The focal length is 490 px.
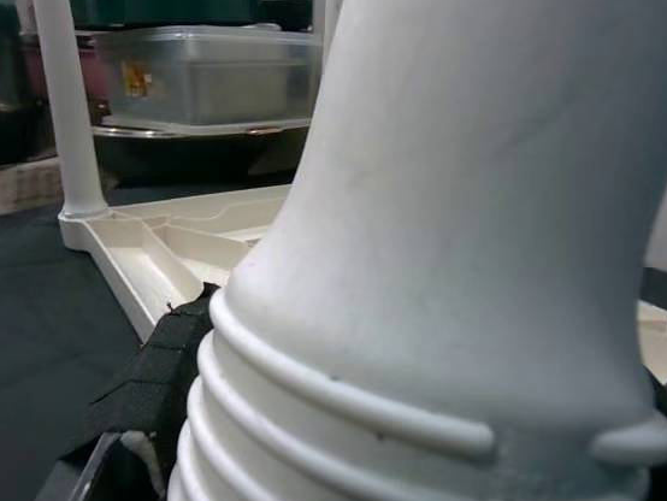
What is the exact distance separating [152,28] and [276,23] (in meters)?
0.229

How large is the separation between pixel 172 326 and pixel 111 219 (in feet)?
1.622

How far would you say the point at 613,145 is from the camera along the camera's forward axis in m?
0.059

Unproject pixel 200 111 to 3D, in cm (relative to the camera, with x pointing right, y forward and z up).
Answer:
(-19.6, 72.3, 20.6)

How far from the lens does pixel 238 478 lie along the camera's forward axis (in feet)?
0.203

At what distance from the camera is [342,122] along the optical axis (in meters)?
0.064

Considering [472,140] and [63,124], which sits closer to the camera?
[472,140]

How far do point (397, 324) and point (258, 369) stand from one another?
0.74 inches

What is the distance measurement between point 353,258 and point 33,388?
13.13 inches

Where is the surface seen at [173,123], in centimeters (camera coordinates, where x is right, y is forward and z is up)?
(-24.1, 73.9, 19.2)

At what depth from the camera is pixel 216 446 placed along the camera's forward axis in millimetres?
65

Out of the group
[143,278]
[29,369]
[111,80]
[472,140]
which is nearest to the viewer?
[472,140]

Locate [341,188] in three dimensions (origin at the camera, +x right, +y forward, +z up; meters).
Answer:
(0.001, 0.064, 0.008)

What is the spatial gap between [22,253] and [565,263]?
1.883 feet

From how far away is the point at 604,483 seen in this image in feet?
0.198

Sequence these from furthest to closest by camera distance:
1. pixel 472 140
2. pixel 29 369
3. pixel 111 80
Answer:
pixel 111 80 > pixel 29 369 > pixel 472 140

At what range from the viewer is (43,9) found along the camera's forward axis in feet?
1.520

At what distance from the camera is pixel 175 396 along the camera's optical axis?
7.3 centimetres

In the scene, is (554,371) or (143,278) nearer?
(554,371)

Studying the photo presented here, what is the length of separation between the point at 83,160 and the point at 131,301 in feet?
0.703

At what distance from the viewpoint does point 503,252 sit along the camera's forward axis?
0.060m

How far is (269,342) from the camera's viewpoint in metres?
0.064
